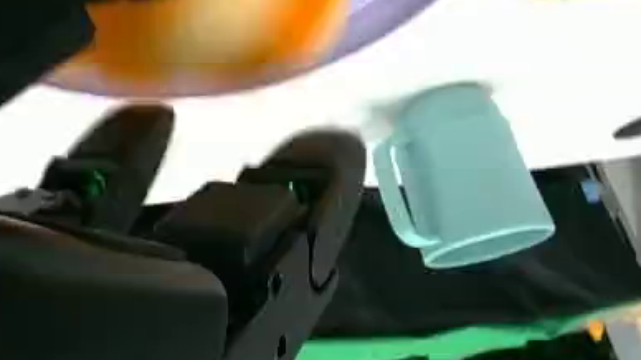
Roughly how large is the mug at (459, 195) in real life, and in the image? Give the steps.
Actual size ≈ 11.5 cm
Endpoints: (414, 98), (489, 260)
Size in pixels = √((489 - 414)² + (260 - 98)²) = 179 px
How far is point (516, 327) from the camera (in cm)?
86.5
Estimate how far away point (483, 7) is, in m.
0.319
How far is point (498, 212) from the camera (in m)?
0.364
